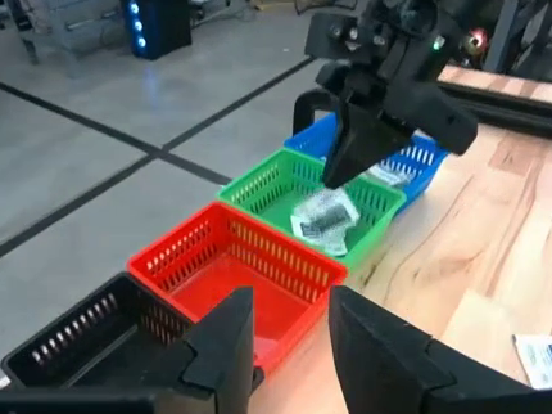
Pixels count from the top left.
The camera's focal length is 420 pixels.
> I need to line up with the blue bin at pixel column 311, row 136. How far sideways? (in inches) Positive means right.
+2.2
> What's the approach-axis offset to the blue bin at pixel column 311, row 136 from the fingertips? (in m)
0.418
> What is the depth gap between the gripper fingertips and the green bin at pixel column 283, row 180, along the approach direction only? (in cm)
37.5
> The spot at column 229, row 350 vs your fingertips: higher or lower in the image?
Lower
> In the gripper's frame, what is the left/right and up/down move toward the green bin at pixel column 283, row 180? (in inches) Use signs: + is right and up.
(+0.8, -1.9)
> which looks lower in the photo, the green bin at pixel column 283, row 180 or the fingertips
The fingertips
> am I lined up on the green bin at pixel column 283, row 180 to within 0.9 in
No
